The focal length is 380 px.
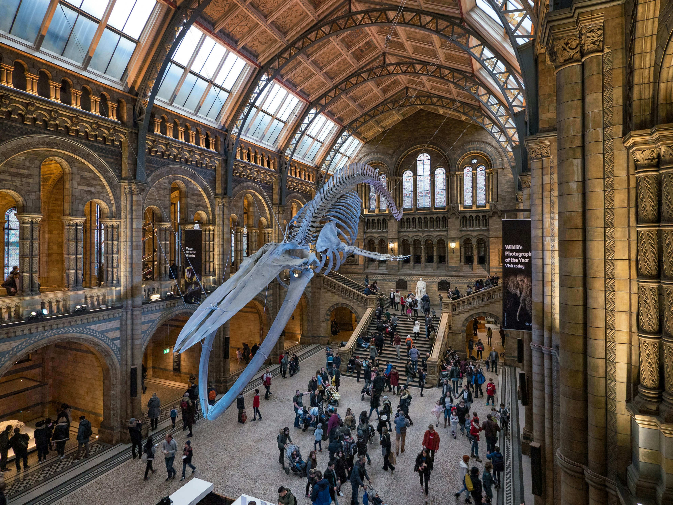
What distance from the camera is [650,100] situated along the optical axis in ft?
12.8

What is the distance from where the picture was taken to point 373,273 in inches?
1113

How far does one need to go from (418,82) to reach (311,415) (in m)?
18.7

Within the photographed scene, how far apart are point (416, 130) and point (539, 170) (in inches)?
793

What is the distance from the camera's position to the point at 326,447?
11.3 metres

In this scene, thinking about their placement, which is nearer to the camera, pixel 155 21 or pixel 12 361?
pixel 12 361

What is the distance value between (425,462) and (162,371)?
1504 centimetres

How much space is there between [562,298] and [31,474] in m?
14.0

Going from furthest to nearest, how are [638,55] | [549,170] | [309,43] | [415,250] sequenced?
[415,250], [309,43], [549,170], [638,55]

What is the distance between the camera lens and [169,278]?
15.7 m

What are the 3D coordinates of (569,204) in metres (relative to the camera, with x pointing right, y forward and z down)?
(2.82, 4.55, -0.59)

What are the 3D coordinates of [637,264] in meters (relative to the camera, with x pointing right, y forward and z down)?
(3.30, 4.12, 0.13)

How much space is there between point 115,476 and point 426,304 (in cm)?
1673

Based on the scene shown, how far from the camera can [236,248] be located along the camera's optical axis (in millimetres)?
19345

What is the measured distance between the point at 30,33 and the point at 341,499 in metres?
14.6

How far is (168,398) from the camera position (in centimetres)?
1646

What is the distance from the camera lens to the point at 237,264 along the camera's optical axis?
64.9 feet

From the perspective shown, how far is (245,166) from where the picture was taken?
19391mm

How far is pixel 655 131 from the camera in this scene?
11.9 ft

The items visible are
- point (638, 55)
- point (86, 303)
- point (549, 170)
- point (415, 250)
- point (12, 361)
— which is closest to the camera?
point (638, 55)

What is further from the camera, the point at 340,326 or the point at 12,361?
the point at 340,326

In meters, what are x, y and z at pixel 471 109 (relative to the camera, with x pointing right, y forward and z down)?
(8.21, 22.82, -8.67)
